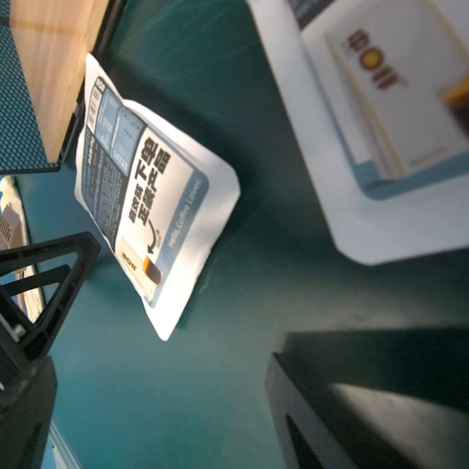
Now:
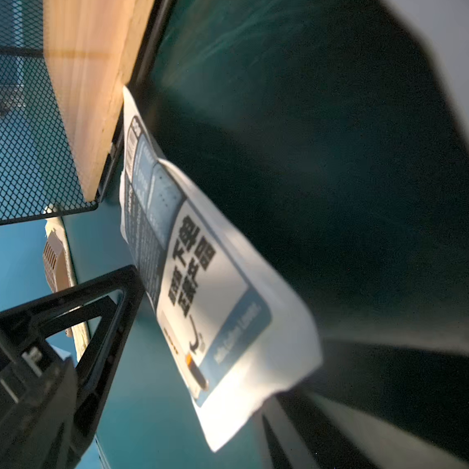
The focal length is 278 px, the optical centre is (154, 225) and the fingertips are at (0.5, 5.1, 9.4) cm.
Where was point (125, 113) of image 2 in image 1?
[87, 78]
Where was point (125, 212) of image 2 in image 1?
[84, 169]
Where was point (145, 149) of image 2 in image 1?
[110, 98]
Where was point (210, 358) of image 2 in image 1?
[165, 247]
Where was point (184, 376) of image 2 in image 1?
[140, 287]
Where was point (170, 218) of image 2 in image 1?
[133, 145]
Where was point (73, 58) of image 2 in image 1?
[41, 31]
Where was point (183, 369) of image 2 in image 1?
[139, 281]
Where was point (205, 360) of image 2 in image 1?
[161, 252]
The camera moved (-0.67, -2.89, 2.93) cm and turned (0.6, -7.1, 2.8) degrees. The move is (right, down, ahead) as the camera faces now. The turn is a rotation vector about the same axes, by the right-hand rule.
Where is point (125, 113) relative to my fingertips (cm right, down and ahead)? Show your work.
Match in image 1: (87, 78)
Lens distortion: small, but non-square pixels can throw off triangulation
Estimated depth ≈ 13.9 cm
Right of the camera ≈ -1.4 cm
Down from the camera ≈ -5.2 cm
Offset = (right, down, depth) - fingertips = (-1.4, -5.2, 13.9) - (0.5, 5.1, 9.4) = (-1.9, -10.3, 4.5) cm
Would closing now pinch that exact spot? no
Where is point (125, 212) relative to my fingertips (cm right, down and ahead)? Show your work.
Match in image 1: (84, 169)
Lens distortion: small, but non-square pixels can throw off triangulation
Estimated depth ≈ 16.0 cm
Right of the camera = (x - centre x) × depth / focal length = (125 - 154) × 16.0 / 278 = -1.7 cm
Down from the camera = (y - centre y) × depth / focal length = (212 - 225) × 16.0 / 278 = -0.7 cm
Offset = (right, down, depth) - fingertips = (-1.7, -0.7, 16.0) - (0.5, 5.1, 9.4) = (-2.2, -5.8, 6.6) cm
Would closing now pinch that exact spot? no
